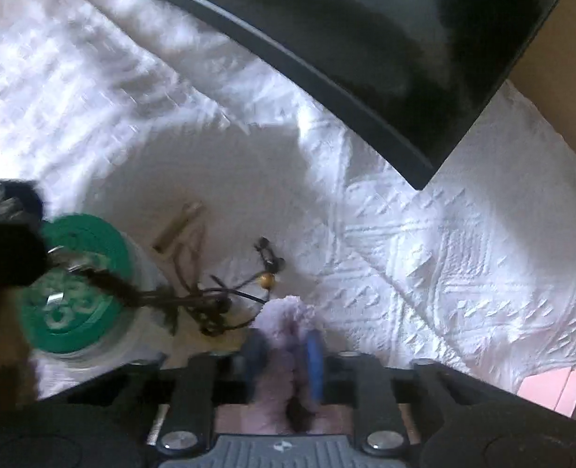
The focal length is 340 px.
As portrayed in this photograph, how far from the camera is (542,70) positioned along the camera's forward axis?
19.3 cm

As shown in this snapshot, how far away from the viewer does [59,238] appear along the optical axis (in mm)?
126

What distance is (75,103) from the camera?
22.3cm

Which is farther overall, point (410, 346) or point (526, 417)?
point (410, 346)

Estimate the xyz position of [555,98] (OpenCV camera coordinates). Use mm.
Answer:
(210, -110, 197)

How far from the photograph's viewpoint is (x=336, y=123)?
24.9 cm

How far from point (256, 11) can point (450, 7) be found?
0.129 metres

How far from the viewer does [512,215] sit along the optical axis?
0.212m

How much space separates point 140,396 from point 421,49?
176 millimetres

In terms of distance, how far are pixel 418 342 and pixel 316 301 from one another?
0.078m

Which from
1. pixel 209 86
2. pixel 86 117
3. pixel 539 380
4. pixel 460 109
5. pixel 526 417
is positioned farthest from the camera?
pixel 209 86

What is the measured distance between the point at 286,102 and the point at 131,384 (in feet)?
0.764

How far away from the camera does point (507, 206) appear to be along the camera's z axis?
0.699 ft

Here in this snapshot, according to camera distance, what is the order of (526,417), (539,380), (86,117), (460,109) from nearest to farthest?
(526,417) < (460,109) < (539,380) < (86,117)

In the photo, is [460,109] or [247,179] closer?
[460,109]

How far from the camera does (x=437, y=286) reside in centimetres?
23.1

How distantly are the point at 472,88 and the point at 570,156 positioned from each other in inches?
5.48

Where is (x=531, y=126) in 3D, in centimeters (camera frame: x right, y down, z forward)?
(17.5, -8.0, 19.6)

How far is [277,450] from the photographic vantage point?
0.169 feet

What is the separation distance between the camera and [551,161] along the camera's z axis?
193 millimetres

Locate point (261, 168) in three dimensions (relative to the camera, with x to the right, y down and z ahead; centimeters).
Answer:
(-1.9, -4.6, 23.9)

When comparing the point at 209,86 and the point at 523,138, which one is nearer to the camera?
the point at 523,138

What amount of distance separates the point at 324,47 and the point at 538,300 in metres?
0.231
